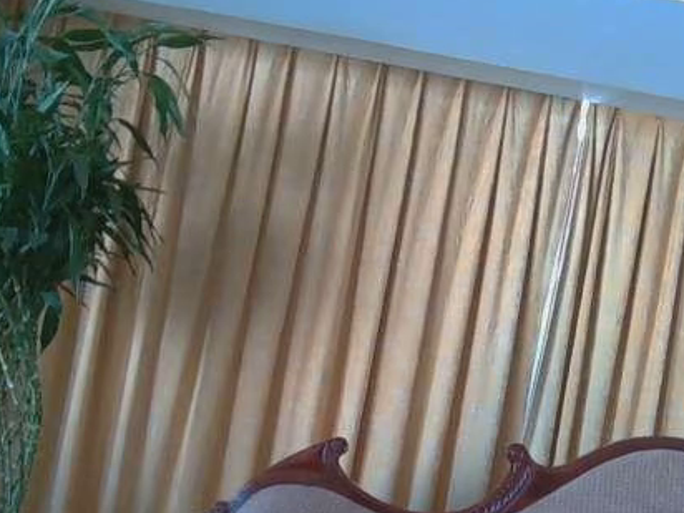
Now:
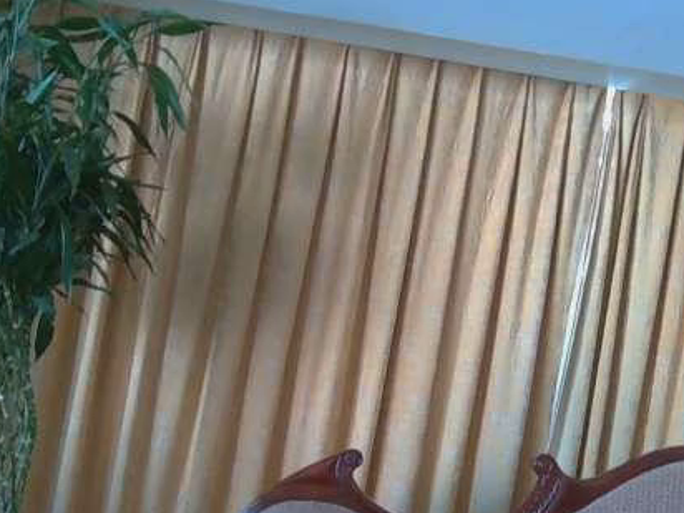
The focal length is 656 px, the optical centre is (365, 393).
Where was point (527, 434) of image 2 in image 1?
[502, 424]
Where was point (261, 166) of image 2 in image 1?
[254, 169]
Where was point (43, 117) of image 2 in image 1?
[54, 124]
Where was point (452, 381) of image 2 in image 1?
[433, 375]
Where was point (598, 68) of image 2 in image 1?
[574, 83]
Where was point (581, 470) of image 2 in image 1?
[553, 459]
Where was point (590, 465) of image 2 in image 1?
[561, 455]
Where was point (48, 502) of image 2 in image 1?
[49, 486]
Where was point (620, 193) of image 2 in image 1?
[592, 200]
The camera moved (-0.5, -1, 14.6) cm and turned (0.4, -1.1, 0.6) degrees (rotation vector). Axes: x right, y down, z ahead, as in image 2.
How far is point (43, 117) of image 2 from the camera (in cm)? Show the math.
Match in image 1: (54, 124)
Lens distortion: small
Without the rotation = (54, 124) rotated by (-0.4, 1.1, -0.6) degrees = (67, 135)
Disparity in x = 67 - 43 = 24 px
Pixels from centre = 67 - 365 = -298 px
Depth = (focal length * move right - pixels from centre * move ahead) / disparity = (656 * (-0.5) - (-298) * 14.6) / 24 = (-328 - (-4350.8)) / 24 = 4022.8 / 24 = 167.6 cm
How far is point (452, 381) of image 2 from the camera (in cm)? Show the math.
Match in image 1: (433, 375)
Lens distortion: small
Without the rotation = (433, 375) rotated by (-0.4, 1.1, -0.6) degrees = (446, 379)
Disparity in x = 446 - 452 = -6 px, too small to triangulate
Depth ≈ 243.7 cm
